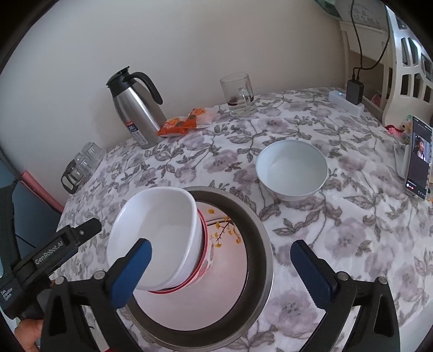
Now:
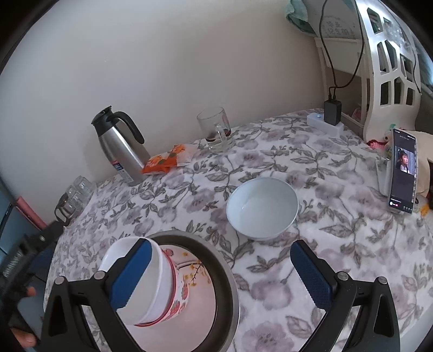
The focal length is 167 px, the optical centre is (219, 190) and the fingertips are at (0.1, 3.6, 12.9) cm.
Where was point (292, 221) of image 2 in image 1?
[321, 185]
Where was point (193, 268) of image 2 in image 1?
[218, 227]
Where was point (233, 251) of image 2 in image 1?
[258, 212]
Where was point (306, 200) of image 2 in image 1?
[330, 169]
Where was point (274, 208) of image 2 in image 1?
[302, 171]
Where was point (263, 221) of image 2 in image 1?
[292, 181]
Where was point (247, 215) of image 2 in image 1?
[276, 174]
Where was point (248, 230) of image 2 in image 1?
[276, 190]
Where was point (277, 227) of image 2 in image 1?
[306, 189]
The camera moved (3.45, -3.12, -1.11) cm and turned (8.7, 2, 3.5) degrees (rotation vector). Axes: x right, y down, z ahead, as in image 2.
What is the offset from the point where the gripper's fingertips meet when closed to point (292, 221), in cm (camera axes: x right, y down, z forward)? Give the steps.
Same point in image 1: (321, 185)
Lens distortion: too large to triangulate
Depth: about 21.3 cm
Right of the camera: about 10.2 cm
Down from the camera: about 4.2 cm
From the fingertips = (right, down, depth) - fingertips = (10.2, 4.2, 21.3) - (0.1, 3.6, 12.9) = (10.1, 0.6, 8.4) cm
Is that point where the fingertips would close? no
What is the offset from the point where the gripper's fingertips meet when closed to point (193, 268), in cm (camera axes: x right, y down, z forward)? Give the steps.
Same point in image 1: (218, 227)
Lens distortion: too large to triangulate
Depth: about 22.4 cm
Right of the camera: about -3.9 cm
Down from the camera: about 11.4 cm
From the fingertips = (right, down, depth) - fingertips = (-3.9, 11.4, 22.4) - (0.1, 3.6, 12.9) = (-4.0, 7.8, 9.5) cm
Is that point where the fingertips would close? no
